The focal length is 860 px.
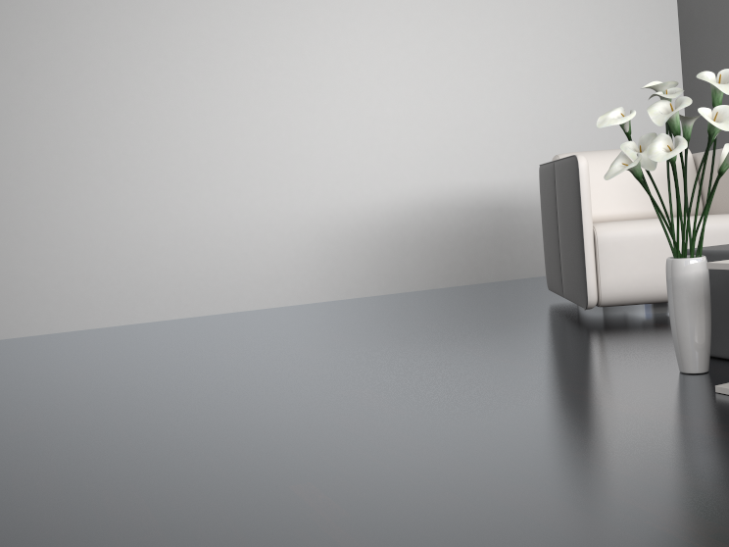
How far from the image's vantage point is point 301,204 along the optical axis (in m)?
4.82

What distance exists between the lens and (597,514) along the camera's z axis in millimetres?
1361

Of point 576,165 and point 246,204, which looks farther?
point 246,204

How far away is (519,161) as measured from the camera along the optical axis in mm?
5354

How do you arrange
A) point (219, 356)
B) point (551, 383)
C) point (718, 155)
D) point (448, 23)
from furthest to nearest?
point (448, 23), point (718, 155), point (219, 356), point (551, 383)

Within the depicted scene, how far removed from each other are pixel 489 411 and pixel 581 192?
4.84ft

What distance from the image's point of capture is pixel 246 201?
4.70 meters

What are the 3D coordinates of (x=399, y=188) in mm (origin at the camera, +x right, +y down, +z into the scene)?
(204, -498, 5041)

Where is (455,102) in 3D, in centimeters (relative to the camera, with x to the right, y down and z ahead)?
(55, -104, 516)

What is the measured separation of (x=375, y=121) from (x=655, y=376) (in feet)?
9.85

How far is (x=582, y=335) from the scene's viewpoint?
120 inches

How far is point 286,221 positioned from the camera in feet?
15.7

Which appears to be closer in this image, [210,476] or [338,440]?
[210,476]

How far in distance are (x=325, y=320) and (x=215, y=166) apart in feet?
3.75

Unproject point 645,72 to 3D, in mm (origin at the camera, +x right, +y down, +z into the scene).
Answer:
(1921, -1375, 5720)

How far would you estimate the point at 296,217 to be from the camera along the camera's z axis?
4807mm

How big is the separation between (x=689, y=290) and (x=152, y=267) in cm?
299

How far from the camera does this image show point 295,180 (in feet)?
15.7

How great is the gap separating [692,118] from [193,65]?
9.86ft

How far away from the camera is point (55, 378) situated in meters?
3.03

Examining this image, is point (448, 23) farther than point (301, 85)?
Yes

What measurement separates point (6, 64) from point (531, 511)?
3722 mm

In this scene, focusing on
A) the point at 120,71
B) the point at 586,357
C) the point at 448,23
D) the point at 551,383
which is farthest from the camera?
the point at 448,23
